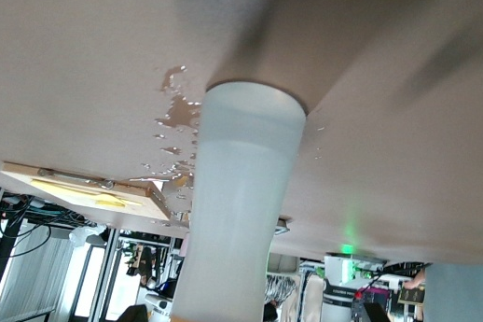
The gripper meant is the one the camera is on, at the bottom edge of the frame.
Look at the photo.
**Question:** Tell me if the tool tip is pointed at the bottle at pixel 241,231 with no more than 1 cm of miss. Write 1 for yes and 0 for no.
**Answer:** 0

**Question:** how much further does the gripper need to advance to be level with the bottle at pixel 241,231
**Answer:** The bottle at pixel 241,231 is 4.2 cm ahead.

